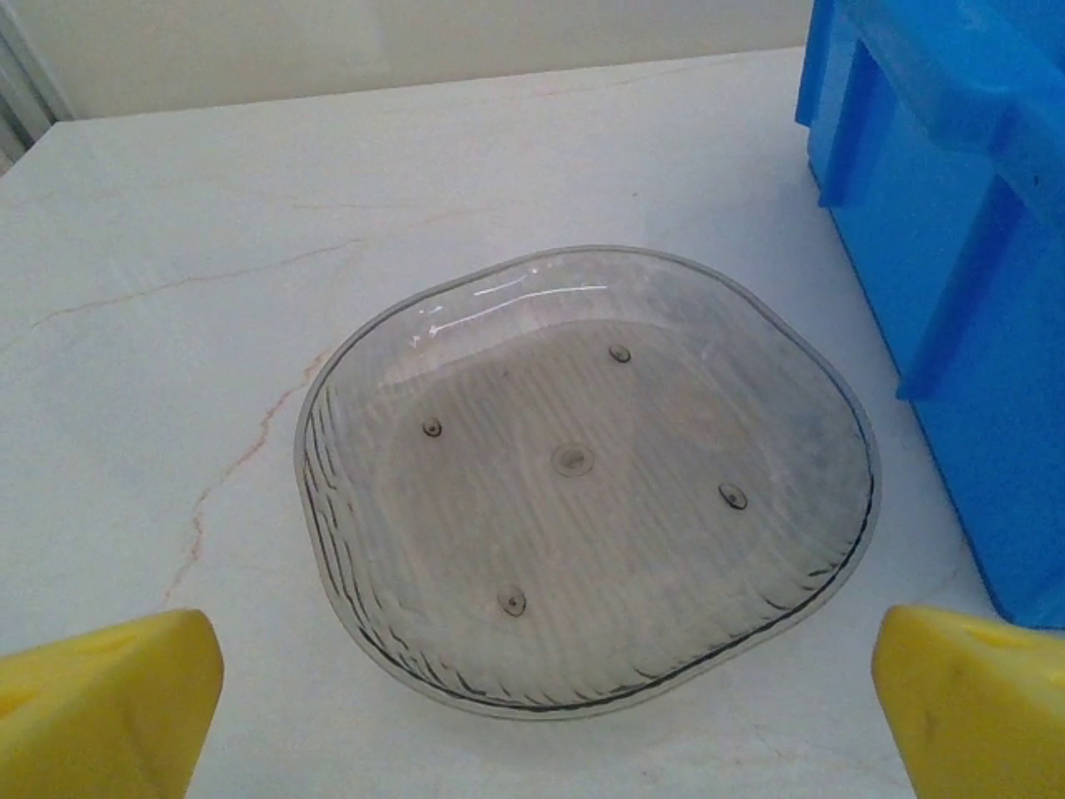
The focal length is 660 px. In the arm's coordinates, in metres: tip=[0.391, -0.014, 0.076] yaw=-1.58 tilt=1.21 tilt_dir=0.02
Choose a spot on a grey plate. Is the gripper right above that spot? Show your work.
Grey plate: pixel (583, 475)
Where the gripper would land: (564, 765)
Offset right in the picture ≈ 0.008 m
Offset up in the picture ≈ 0.074 m
Picture right, in the arm's axes = (cos(yaw), sin(yaw)) = (cos(-1.58), sin(-1.58)) = (-0.009, -1.000)
Picture up, in the arm's axes = (-sin(yaw), cos(yaw)) = (1.000, -0.009)
Move = offset right * picture right + offset up * picture up = 0.008 * (-0.009, -1.000) + 0.074 * (1.000, -0.009) = (0.074, -0.009) m
Goal = tip + move = (0.391, -0.014) + (0.074, -0.009) = (0.465, -0.023) m
Length of the move = sqrt(0.074^2 + (-0.009)^2) = 0.075 m
Lined up (within 0.02 m)? 0.075 >= 0.02, so no
